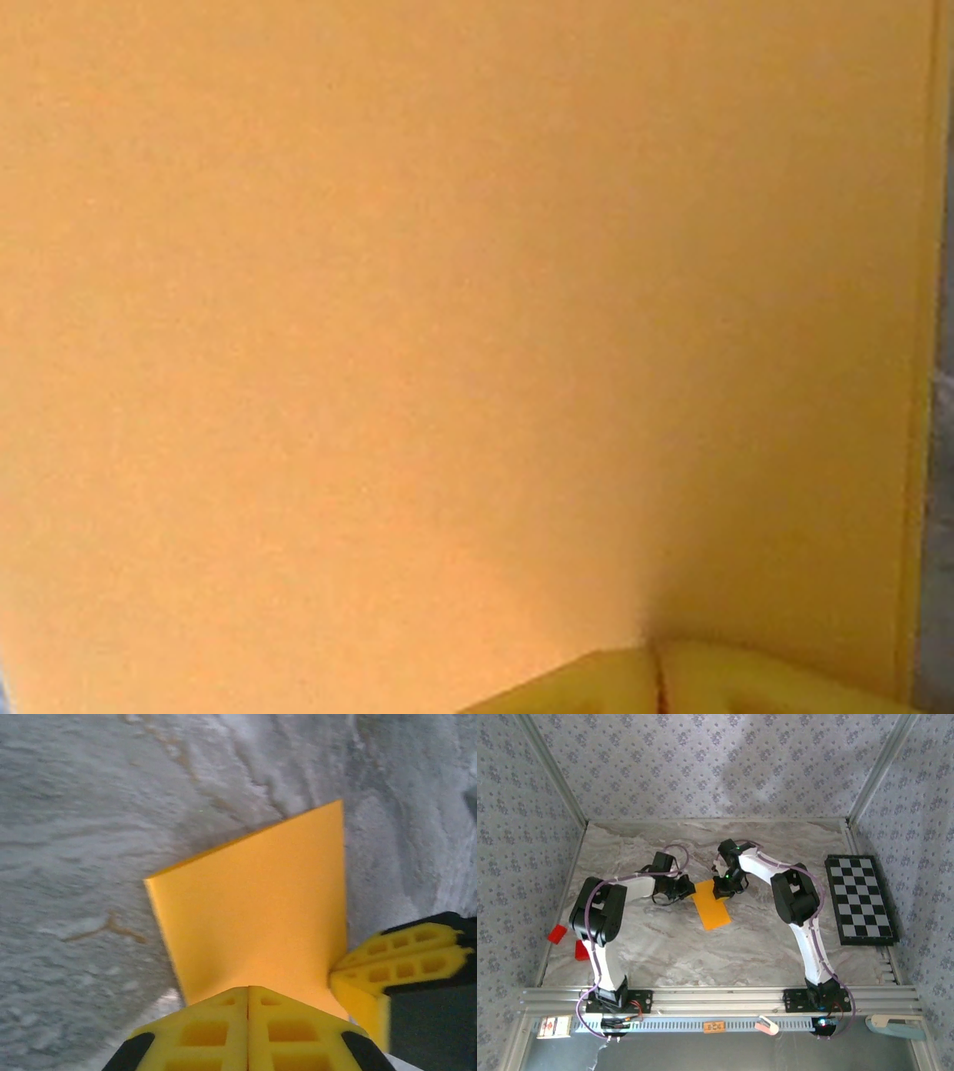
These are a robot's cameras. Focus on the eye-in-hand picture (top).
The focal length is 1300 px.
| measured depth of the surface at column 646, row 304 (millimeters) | 77 |
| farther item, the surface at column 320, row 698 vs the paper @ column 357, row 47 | surface at column 320, row 698 |
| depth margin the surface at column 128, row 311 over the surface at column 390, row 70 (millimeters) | 29 |
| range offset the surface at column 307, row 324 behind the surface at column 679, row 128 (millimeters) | 27 |
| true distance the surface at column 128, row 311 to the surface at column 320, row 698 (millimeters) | 39 |
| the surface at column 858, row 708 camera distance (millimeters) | 78 |
